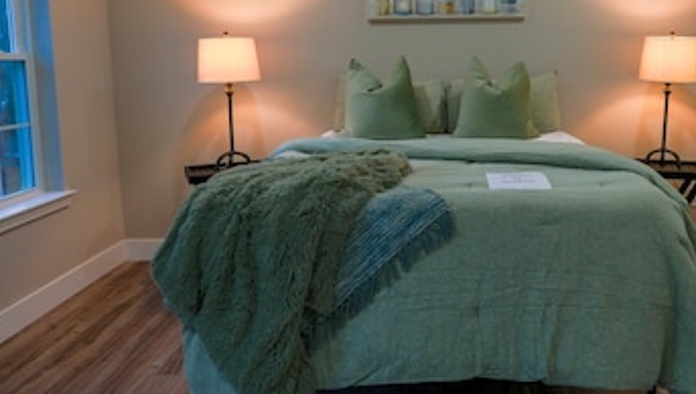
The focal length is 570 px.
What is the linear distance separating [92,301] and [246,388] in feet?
6.08

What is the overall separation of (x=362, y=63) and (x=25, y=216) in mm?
1940

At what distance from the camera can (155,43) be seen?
3.76 m

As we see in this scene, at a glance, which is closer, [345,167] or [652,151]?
[345,167]

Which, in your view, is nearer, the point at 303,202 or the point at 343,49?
the point at 303,202

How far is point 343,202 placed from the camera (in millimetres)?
1851

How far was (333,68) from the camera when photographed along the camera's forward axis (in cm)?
363

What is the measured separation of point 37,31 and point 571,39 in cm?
303

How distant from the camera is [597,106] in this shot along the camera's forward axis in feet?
11.3

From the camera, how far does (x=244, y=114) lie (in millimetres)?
3800

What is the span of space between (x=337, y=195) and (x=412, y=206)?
0.25 meters

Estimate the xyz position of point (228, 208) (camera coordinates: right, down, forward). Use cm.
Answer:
(-36, 3, 188)

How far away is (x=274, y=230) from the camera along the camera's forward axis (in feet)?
5.97

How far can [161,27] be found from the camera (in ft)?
12.3

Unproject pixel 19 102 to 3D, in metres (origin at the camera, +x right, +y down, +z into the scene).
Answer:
(-1.66, -0.51, 3.25)

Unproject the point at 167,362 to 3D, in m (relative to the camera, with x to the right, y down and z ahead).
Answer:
(-0.74, 0.69, 2.67)

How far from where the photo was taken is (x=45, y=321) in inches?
126

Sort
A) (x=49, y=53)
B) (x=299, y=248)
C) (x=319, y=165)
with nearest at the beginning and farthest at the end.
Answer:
(x=299, y=248), (x=319, y=165), (x=49, y=53)

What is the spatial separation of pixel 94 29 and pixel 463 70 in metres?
2.24

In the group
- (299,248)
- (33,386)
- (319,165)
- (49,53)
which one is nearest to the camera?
(299,248)

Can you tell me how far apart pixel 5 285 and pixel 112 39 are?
5.25 ft

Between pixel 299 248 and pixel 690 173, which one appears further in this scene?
pixel 690 173

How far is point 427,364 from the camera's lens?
1809mm
